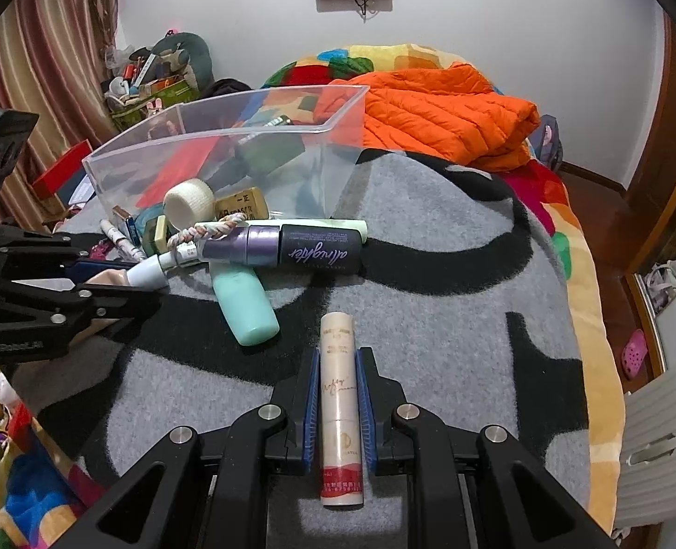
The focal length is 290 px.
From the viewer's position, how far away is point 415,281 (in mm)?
162

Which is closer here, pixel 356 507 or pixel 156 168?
pixel 356 507

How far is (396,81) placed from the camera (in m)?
0.504

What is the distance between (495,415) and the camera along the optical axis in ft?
0.340

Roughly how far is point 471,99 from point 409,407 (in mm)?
603

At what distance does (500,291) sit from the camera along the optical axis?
15.3 cm

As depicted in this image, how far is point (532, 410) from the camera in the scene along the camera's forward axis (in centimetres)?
10.2

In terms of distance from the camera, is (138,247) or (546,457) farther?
(138,247)

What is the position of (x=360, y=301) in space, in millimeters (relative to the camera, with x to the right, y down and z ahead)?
(12, 14, 152)

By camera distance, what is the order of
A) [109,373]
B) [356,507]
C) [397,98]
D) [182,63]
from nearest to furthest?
[356,507] < [109,373] < [397,98] < [182,63]

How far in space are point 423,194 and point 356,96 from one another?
3.85 inches

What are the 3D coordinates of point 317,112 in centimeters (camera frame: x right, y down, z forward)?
(-2.2, -17.5, 27.4)

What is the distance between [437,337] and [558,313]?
8.7cm

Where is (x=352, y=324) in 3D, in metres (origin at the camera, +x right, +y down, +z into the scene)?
(0.007, 0.023, 0.129)

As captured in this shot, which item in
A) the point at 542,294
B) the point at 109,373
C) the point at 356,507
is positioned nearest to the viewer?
the point at 356,507

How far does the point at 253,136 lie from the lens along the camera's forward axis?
0.151 metres

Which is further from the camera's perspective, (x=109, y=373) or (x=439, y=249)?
(x=439, y=249)

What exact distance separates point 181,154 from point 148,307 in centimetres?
10.9

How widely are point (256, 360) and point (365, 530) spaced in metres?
0.090

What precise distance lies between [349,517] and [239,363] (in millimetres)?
84

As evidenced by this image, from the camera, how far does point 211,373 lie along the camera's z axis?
12.0 cm

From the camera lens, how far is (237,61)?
139.1 cm

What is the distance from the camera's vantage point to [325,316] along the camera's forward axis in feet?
0.428
